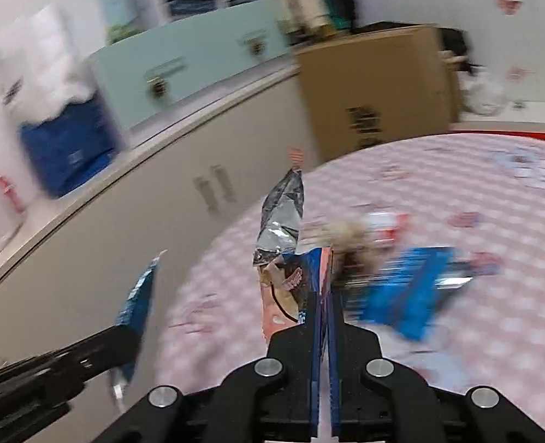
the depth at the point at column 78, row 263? roughly 67.9 cm
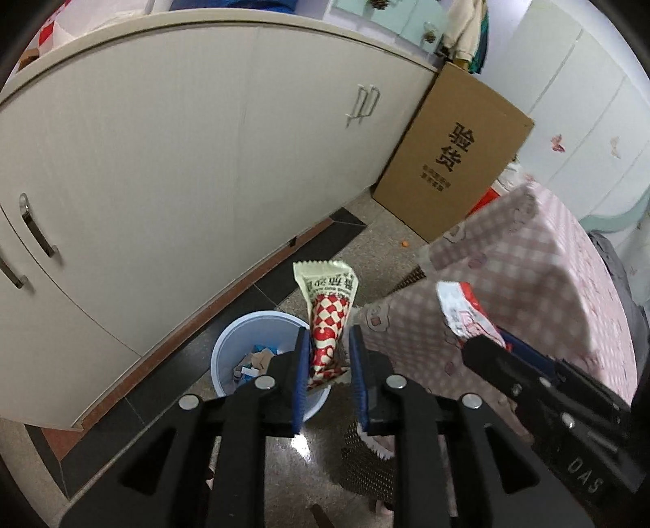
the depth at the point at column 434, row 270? roughly 46.6 cm
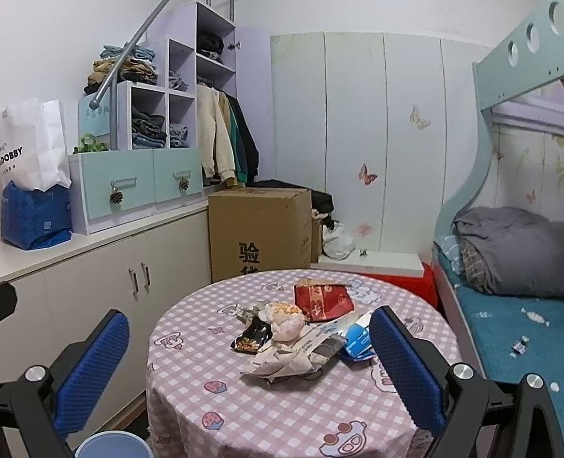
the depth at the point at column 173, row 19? roughly 137.4 cm
